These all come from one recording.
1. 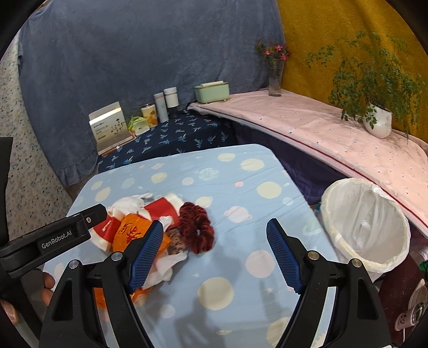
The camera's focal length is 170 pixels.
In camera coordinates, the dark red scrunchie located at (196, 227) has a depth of 27 centimeters.
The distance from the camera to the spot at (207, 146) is 85 centimeters.
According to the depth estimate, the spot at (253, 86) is 113 centimeters from the camera.
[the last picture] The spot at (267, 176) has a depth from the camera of 39 centimeters.
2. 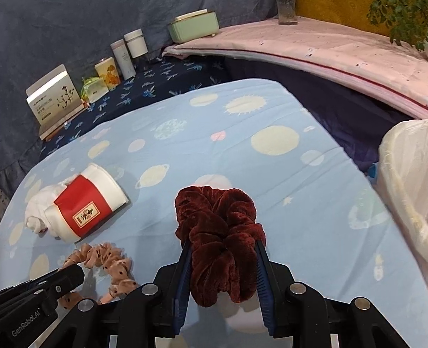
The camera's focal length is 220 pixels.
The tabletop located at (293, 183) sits 19 centimeters from the camera.
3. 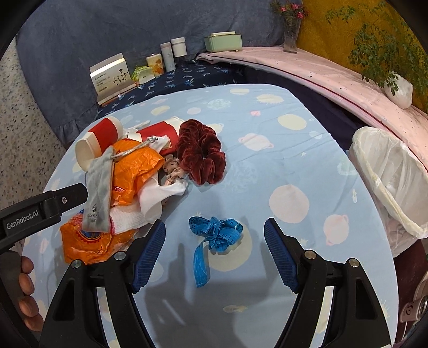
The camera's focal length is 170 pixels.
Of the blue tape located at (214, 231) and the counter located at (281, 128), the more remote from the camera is the counter.
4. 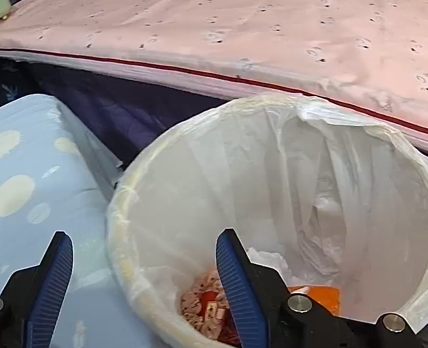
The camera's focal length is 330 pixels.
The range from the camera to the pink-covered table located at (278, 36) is 38 centimeters.
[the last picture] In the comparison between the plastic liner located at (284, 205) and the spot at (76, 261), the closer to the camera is the spot at (76, 261).
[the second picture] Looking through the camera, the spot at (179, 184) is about 22 centimeters away.
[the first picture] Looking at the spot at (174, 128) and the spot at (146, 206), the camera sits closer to the spot at (146, 206).
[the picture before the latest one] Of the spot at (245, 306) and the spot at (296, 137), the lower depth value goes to the spot at (245, 306).
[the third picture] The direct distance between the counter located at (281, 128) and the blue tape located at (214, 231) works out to 21 centimeters.
